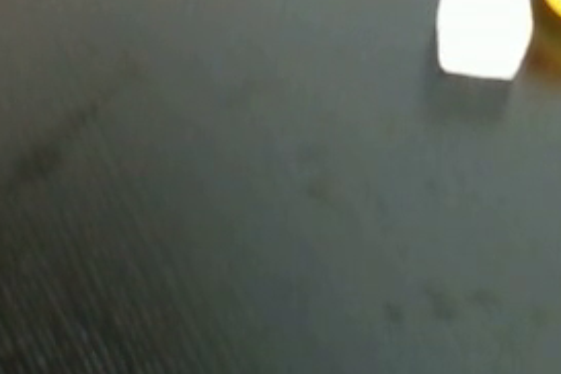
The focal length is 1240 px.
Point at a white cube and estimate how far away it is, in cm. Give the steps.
Position in the image: (481, 21)
Opposite edges: (439, 15), (530, 30)
Apparent size = sqrt((530 - 439)**2 + (30 - 15)**2) = 92 px
Actual size ~ 3.5 cm
Distance = focal length * actual size / apparent size = 1240 * 3.5 / 92 = 47.2 cm
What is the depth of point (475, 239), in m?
0.441
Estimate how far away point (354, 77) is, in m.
0.472
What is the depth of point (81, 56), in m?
0.446
